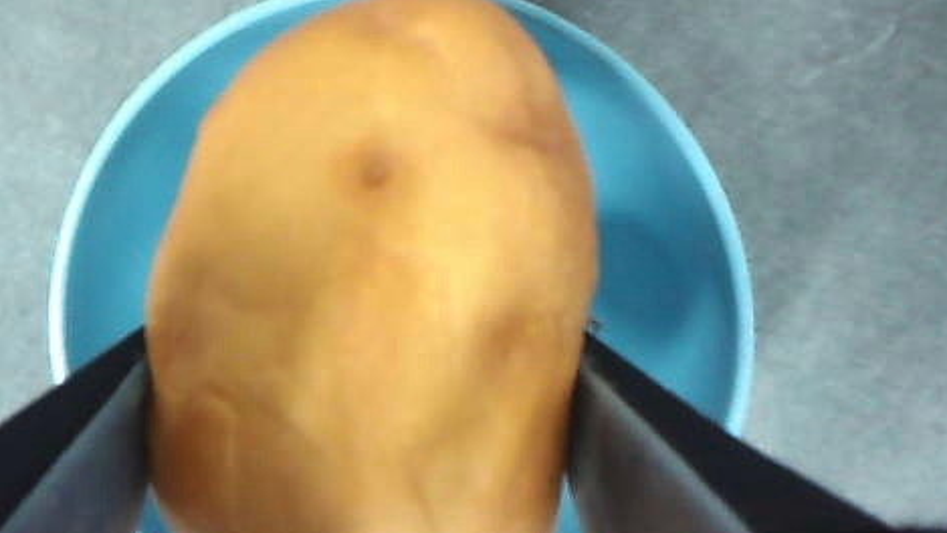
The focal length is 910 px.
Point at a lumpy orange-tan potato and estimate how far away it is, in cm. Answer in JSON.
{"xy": [374, 320], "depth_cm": 9.1}
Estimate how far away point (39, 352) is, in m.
0.22
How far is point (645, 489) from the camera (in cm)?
9.0
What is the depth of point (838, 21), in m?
0.20
